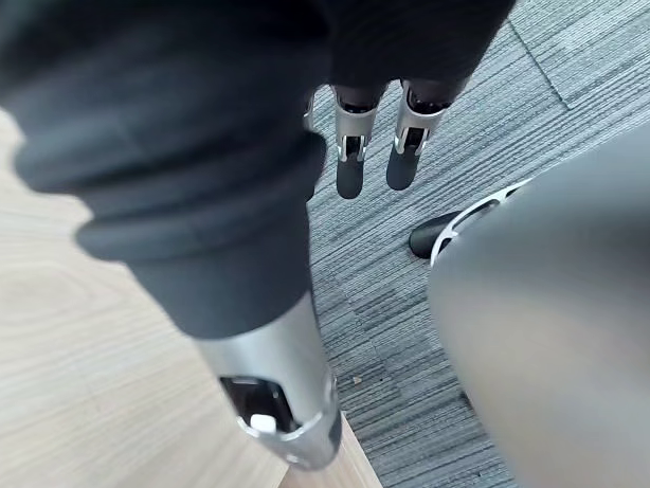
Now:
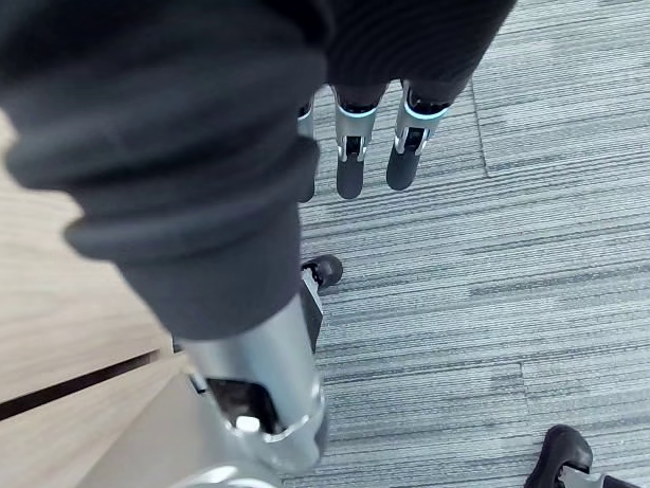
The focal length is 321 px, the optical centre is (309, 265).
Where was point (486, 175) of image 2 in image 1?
[566, 108]
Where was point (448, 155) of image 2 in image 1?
[517, 106]
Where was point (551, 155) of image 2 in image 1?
[627, 60]
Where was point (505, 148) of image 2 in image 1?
[575, 74]
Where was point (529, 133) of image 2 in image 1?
[595, 49]
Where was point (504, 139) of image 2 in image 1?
[570, 65]
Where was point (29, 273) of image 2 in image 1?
hidden
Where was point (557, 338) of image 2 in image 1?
out of view
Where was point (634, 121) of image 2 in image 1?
out of view
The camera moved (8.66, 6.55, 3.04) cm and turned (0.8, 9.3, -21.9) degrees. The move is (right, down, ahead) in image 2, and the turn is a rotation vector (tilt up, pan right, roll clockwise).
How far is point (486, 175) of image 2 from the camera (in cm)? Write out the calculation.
In image 1: (566, 108)
Lens distortion: small
Corrected for the turn = (566, 108) rotated by (-0.8, -9.3, 21.9) degrees = (522, 216)
Shift in y = 216 - 175 = 41 px
Pixels from centre = 216 - 265 = -49 px
Depth = (focal length * move down - pixels from centre * move ahead) / shift = (321 * 6.55 - (-49) * 3.04) / 41 = (2102.55 - (-148.96)) / 41 = 2251.51 / 41 = 54.9 cm
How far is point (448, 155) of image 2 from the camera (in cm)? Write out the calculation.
In image 1: (517, 106)
Lens distortion: small
Corrected for the turn = (517, 106) rotated by (-0.8, -9.3, 21.9) degrees = (487, 197)
Shift in y = 197 - 155 = 42 px
Pixels from centre = 197 - 265 = -68 px
Depth = (focal length * move down - pixels from centre * move ahead) / shift = (321 * 6.55 - (-68) * 3.04) / 42 = (2102.55 - (-206.72)) / 42 = 2309.27 / 42 = 55.0 cm
